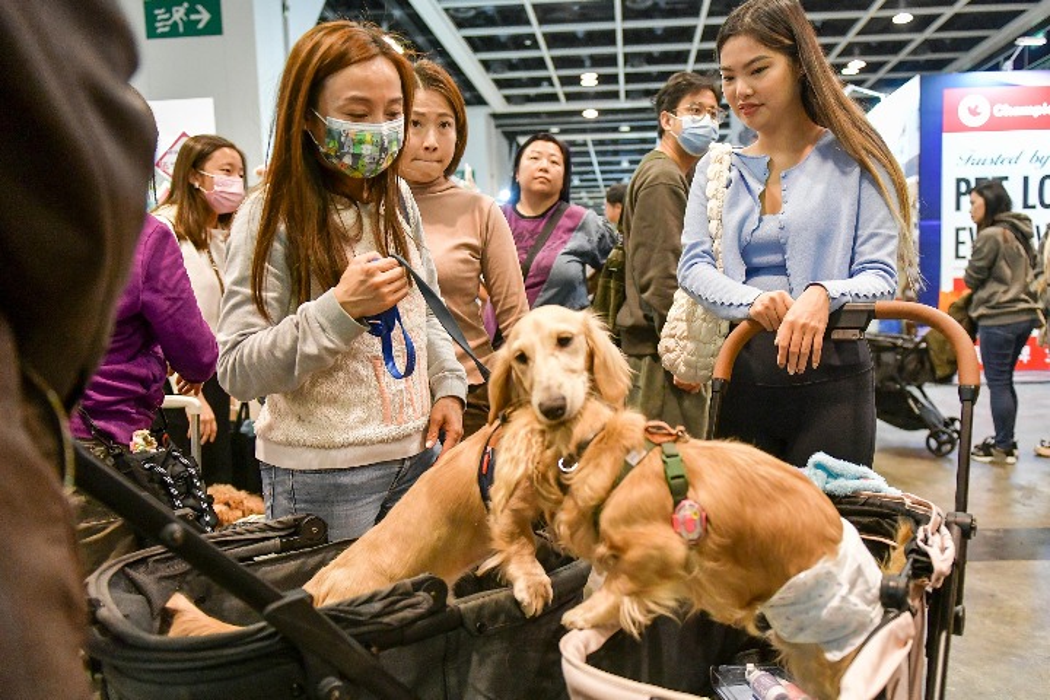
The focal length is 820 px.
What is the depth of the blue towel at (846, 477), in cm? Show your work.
Edge pixels: (806, 463), (901, 495)
True span ~ 17.8 cm
Span in the image = sqrt((901 - 806)**2 + (495 - 463)**2) = 100 px
Distance = focal length * true span / span in the image = 820 * 17.8 / 100 = 146.0 cm
